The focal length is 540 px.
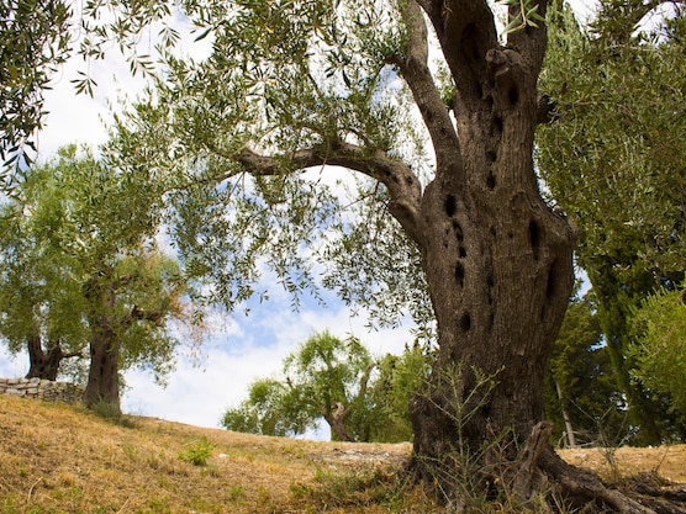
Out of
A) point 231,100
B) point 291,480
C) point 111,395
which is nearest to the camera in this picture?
point 231,100

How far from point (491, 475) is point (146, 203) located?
19.0 feet

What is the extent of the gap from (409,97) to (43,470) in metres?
9.26

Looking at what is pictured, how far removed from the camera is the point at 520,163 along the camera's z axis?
6204mm

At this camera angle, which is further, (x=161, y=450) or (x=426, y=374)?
(x=161, y=450)

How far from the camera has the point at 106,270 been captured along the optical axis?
849cm

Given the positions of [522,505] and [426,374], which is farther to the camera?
[426,374]

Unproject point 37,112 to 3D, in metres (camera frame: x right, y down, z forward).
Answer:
(-2.34, -1.11, 4.13)

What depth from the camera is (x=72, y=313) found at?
20.4 m

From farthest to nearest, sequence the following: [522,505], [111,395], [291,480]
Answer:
[111,395] → [291,480] → [522,505]

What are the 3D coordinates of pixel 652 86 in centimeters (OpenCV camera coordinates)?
(340, -188, 602)

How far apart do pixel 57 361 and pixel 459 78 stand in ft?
74.9

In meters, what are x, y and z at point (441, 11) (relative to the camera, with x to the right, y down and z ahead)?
(1.18, -2.96, 6.55)

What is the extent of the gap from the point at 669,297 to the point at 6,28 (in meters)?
13.6

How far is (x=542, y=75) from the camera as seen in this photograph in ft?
28.8

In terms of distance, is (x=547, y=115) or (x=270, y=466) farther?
(x=270, y=466)

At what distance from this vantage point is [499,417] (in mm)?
6177

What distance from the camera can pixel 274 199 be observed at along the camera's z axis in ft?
27.9

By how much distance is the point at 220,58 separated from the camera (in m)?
5.72

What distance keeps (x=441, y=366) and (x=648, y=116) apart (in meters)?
3.74

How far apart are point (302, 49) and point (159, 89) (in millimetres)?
2457

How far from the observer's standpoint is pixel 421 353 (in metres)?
9.50

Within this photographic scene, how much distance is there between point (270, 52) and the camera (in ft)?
18.7
